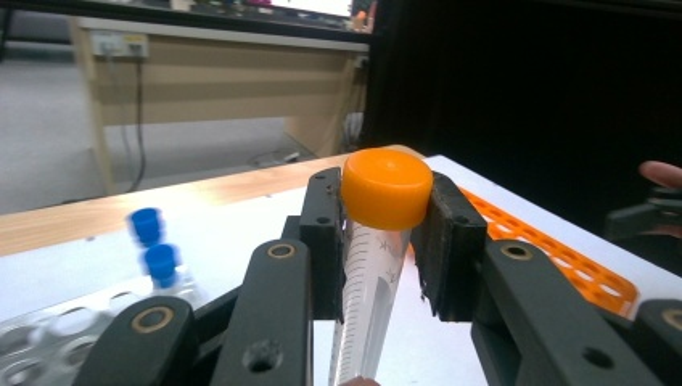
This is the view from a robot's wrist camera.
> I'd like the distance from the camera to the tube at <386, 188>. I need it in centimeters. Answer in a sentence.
Along the camera's viewing axis, the tube at <386, 188> is 8.9 cm out.
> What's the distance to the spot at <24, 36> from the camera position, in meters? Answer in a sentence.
The camera sees the spot at <24, 36> at a depth of 3.035 m.
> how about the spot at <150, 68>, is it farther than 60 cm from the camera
yep
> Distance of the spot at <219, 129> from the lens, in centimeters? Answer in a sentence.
The spot at <219, 129> sits 234.0 cm from the camera.
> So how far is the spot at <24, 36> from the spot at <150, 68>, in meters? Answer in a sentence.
The estimated distance from the spot at <150, 68> to the spot at <24, 36> is 2.783 m.
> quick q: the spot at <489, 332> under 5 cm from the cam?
nope
